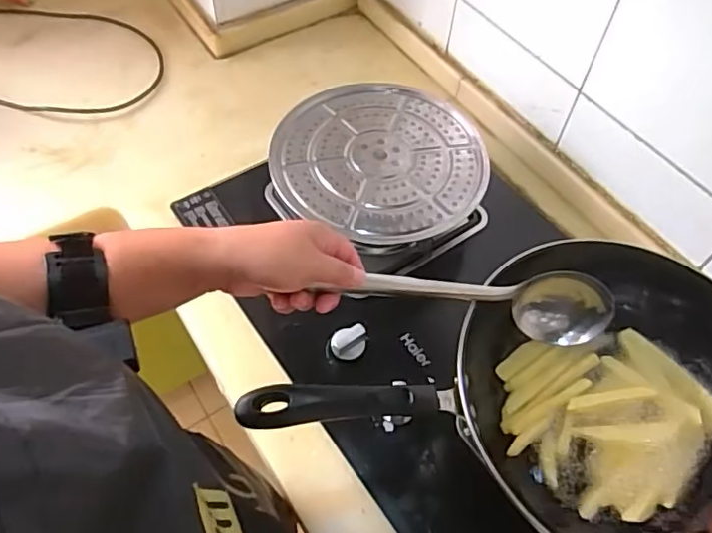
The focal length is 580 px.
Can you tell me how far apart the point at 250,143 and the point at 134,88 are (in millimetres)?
228

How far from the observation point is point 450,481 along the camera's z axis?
605 millimetres

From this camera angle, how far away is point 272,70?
38.74 inches

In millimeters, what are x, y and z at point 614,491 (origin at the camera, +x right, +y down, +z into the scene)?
(241, 210, 541)

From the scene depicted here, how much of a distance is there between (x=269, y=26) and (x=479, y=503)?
82.3cm

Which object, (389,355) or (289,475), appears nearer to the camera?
(289,475)

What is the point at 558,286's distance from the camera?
55.3cm

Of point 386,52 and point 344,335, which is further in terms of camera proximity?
point 386,52

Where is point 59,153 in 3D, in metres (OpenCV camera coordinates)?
(-0.430, -0.164, 0.853)

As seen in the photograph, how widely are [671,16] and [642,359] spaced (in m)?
0.385

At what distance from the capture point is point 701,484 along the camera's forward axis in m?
0.541

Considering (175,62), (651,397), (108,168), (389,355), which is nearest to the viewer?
(651,397)

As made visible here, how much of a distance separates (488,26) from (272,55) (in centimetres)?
36.7

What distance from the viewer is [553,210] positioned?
2.755ft

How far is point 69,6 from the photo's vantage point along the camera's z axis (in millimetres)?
1049

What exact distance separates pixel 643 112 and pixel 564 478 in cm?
45.9

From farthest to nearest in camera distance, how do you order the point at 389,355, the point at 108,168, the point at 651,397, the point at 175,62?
the point at 175,62, the point at 108,168, the point at 389,355, the point at 651,397

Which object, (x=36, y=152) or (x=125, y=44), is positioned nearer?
(x=36, y=152)

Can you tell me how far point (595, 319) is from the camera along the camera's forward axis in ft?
1.848

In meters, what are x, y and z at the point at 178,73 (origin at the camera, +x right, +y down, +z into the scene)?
(-0.292, -0.320, 0.970)

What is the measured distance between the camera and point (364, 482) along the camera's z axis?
61.1 centimetres

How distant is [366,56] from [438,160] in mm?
371

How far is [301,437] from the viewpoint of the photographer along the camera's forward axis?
632 millimetres
